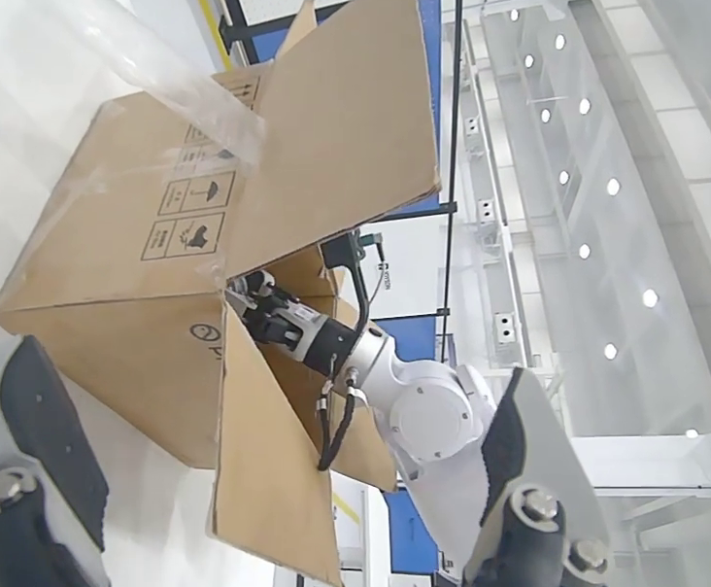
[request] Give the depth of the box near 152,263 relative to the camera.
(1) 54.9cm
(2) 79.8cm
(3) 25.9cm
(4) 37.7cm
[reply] (3)
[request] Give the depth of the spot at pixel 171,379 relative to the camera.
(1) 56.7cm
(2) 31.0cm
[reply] (2)
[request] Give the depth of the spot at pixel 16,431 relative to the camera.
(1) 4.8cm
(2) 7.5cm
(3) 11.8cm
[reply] (2)
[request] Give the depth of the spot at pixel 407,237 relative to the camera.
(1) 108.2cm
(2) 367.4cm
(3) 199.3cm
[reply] (2)
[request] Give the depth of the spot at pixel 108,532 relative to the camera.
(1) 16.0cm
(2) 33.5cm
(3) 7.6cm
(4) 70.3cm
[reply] (2)
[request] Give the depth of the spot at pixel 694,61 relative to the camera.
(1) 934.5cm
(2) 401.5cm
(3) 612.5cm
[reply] (3)
